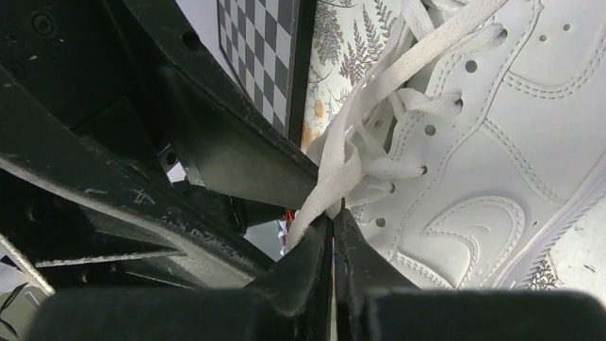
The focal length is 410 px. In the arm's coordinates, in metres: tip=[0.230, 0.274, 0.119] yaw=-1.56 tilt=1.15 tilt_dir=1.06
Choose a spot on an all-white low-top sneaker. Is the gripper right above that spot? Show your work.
All-white low-top sneaker: at (558, 44)
Where the gripper would land: (334, 214)
Error right in the image ≈ 0.034 m
Error up in the image ≈ 0.061 m
Image right, in the arm's axes = (cos(yaw), sin(yaw)) = (cos(-1.56), sin(-1.56)) = (0.011, -1.000)
Image up, in the arm's axes = (-sin(yaw), cos(yaw)) = (1.000, 0.011)
Move = error right × image right + error up × image up = 0.034 × (0.011, -1.000) + 0.061 × (1.000, 0.011) = (0.061, -0.033) m
New position = tip + move = (0.230, 0.274) + (0.061, -0.033) = (0.291, 0.241) m
Length of the move = √(0.061² + (-0.033)²) = 0.069 m
Lined up (within 0.02 m)? 0.069 ≥ 0.02, so no
